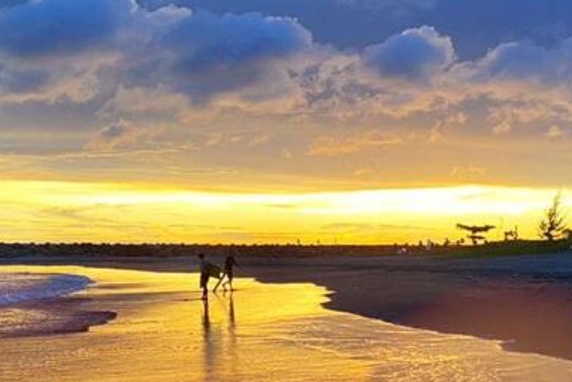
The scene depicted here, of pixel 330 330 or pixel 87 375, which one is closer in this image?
pixel 87 375

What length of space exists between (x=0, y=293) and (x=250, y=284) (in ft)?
60.8

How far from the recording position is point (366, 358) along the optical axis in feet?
59.5

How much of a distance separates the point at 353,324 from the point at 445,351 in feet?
24.4

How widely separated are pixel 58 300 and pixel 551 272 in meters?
27.6

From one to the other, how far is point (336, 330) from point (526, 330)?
5362mm

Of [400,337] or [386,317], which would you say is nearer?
[400,337]

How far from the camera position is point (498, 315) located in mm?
26517

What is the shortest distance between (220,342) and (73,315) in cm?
1193

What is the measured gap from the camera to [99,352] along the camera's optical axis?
19936mm

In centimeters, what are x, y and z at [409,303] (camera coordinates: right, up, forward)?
(485, -443, 3285)

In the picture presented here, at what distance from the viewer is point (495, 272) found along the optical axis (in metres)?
53.1

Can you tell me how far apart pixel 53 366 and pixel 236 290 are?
3467 centimetres

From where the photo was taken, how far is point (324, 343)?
21051 millimetres

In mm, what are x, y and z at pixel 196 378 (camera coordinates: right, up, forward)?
(-1663, -3498, 15700)

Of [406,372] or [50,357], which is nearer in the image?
[406,372]

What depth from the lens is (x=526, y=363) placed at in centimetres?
1692

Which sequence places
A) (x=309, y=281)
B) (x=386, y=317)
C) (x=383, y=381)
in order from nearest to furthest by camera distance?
(x=383, y=381), (x=386, y=317), (x=309, y=281)

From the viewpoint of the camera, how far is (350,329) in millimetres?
24870

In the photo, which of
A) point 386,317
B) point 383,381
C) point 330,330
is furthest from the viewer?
point 386,317

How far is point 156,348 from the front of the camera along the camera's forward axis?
2085 cm

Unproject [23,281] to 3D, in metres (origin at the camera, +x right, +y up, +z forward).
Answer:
(-19.46, -6.75, 62.98)

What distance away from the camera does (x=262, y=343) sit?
2146cm
